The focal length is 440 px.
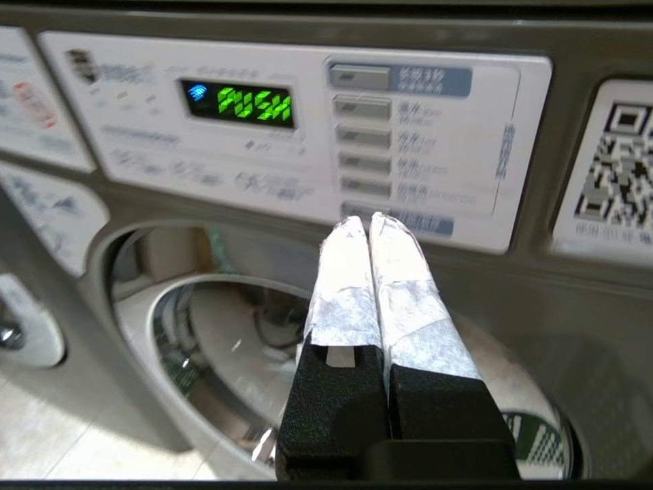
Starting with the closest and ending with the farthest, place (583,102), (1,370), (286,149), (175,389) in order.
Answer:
(583,102)
(286,149)
(175,389)
(1,370)

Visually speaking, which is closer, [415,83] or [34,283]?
[415,83]

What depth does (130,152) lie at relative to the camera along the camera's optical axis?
10.98 inches

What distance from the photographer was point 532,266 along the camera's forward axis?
8.85 inches

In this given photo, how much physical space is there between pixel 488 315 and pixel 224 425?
19.20 inches

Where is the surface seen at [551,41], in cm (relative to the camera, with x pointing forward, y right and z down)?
(15.5, 8.0, -7.3)

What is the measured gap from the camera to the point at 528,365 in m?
0.286

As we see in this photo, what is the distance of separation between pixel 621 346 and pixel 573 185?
11.7 centimetres

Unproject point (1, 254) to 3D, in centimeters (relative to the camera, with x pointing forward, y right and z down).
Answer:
(57.3, -42.5, 1.3)

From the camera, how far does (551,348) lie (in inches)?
10.43

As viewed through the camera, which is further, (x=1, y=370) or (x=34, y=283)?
(x=1, y=370)

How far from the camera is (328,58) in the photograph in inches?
7.38

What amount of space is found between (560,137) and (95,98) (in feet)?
0.818

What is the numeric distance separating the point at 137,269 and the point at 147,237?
63mm

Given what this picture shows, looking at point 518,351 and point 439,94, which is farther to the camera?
point 518,351

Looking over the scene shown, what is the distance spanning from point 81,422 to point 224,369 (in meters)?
0.780

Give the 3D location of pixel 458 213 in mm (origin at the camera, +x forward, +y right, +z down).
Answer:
(217, 66, -16)

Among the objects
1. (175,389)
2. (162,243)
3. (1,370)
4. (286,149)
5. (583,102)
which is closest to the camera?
(583,102)

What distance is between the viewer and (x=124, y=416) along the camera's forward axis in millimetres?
918

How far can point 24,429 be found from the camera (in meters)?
1.116

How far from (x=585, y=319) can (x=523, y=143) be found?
0.386 ft

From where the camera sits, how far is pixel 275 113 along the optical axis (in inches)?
8.54

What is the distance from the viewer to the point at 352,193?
0.232 meters
